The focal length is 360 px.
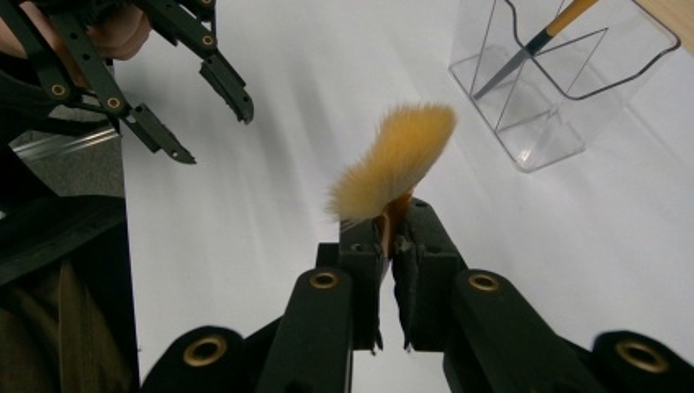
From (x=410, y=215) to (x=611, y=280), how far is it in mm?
222

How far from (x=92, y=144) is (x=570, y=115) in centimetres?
135.8

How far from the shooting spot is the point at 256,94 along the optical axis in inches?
13.58

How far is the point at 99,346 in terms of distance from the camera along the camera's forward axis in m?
0.344

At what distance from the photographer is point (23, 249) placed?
365 millimetres

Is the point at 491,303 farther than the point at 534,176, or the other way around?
the point at 534,176

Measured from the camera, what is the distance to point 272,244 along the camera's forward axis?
27.7 cm

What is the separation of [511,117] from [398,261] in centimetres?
21.6

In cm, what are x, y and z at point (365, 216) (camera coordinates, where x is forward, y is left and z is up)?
(8.8, -0.5, -0.5)

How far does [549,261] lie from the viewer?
24.6 centimetres

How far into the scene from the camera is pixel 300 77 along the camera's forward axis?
34.7 cm

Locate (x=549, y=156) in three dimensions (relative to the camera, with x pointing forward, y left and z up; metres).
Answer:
(0.260, -0.149, 0.030)

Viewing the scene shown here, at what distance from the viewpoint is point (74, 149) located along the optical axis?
3.802 ft

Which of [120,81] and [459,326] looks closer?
[459,326]

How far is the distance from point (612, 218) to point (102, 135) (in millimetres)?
1375

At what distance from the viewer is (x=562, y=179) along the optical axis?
0.890ft

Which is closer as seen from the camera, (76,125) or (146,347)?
(146,347)

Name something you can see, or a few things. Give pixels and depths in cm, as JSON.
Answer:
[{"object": "fluffy orange tuft", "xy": [396, 159], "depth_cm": 8.6}]
